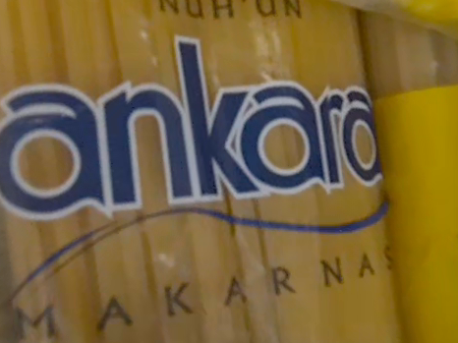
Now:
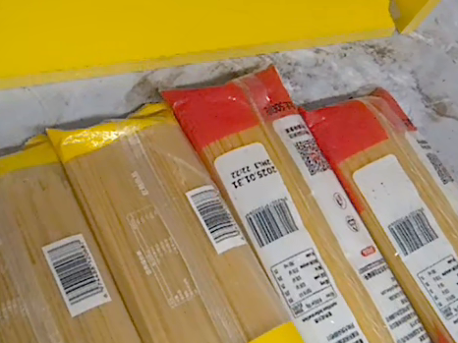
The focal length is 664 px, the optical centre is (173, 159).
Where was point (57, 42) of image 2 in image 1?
out of view
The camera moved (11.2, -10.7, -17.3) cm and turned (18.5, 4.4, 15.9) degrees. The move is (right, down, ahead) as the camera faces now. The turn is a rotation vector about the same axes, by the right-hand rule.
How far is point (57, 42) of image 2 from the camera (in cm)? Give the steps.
In image 1: out of view, so can't triangulate
Depth by eye: about 42.5 cm
